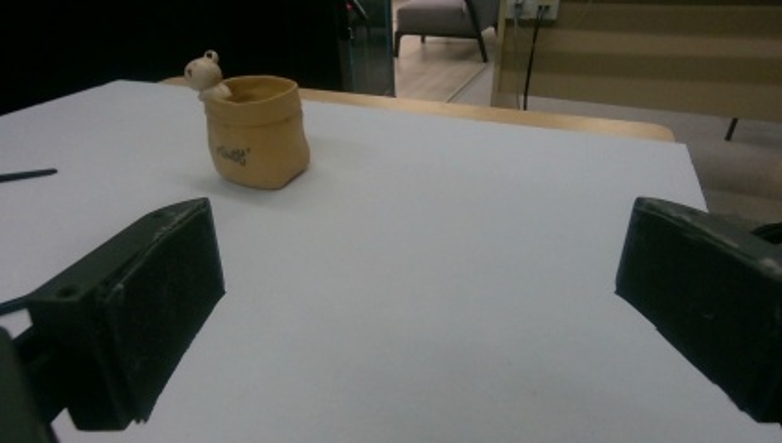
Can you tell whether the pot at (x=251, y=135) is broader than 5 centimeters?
Yes.

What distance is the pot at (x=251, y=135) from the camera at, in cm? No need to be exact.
~31 centimeters.

